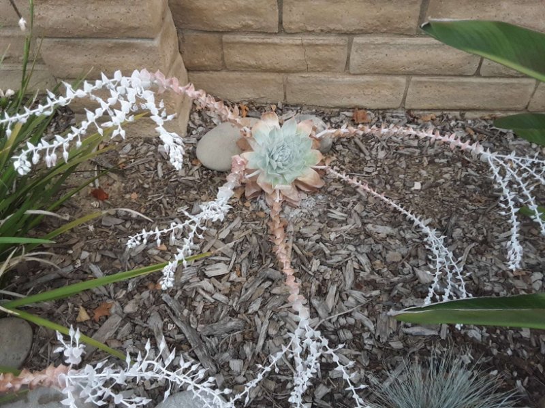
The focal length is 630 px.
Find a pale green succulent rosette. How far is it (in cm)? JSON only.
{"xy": [283, 156], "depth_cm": 164.7}
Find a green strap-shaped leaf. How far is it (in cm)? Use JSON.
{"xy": [65, 332], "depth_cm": 149.8}
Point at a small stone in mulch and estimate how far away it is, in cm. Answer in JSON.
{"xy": [220, 145], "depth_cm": 203.4}
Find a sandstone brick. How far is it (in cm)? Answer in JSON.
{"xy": [110, 54], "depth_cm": 192.3}
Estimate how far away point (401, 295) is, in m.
1.76
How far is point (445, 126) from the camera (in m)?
2.21
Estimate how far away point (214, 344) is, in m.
1.70
